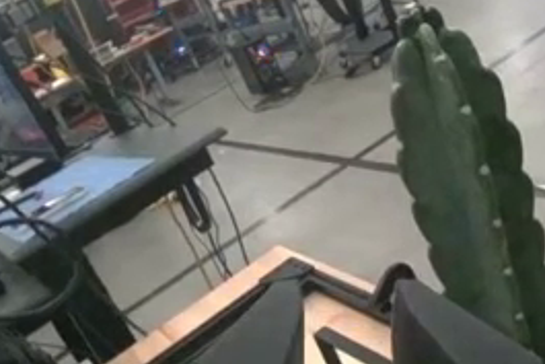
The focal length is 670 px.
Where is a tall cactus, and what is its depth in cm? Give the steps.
Pixel: (449, 87)
Opposite edges: (414, 208), (528, 178)
Apparent size = sqrt((528 - 414)**2 + (208 - 178)**2) = 118 px
Actual size ~ 6.6 cm
Depth = focal length * actual size / apparent size = 670 * 6.6 / 118 = 37.5 cm
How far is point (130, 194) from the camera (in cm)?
121.2
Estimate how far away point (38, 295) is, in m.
1.058
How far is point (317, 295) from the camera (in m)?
0.877
